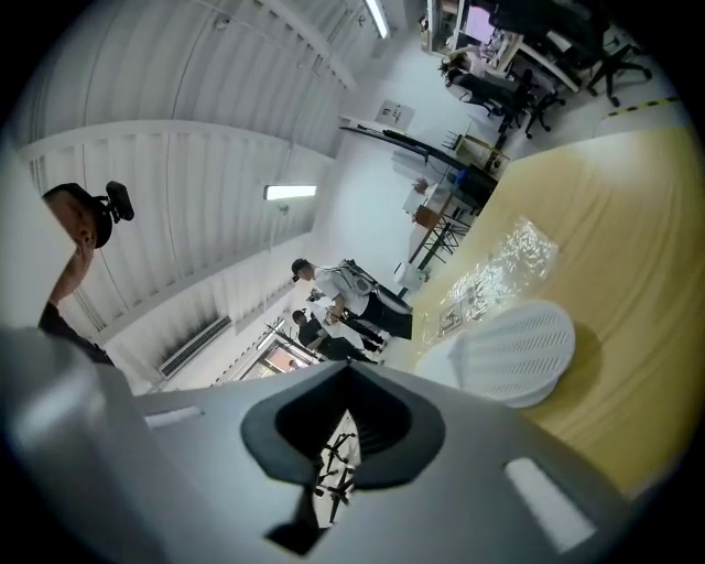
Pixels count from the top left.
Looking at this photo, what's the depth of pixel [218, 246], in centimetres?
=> Somewhere near 199.5 centimetres.
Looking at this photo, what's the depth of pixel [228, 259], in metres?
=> 2.252 metres, roughly.
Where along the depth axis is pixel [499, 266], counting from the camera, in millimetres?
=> 264 millimetres.
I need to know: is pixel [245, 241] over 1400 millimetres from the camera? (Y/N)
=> Y
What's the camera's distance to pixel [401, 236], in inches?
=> 131.0 inches, roughly.
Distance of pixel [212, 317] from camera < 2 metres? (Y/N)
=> N
